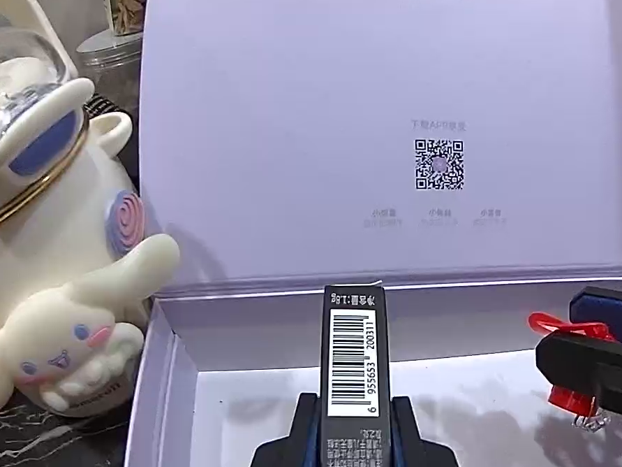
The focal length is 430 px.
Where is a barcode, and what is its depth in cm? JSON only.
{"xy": [353, 368], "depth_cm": 11.1}
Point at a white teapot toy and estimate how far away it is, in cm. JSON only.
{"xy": [12, 203], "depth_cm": 9.2}
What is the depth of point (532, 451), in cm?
17.4
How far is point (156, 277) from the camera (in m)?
0.13
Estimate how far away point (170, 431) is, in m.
0.15
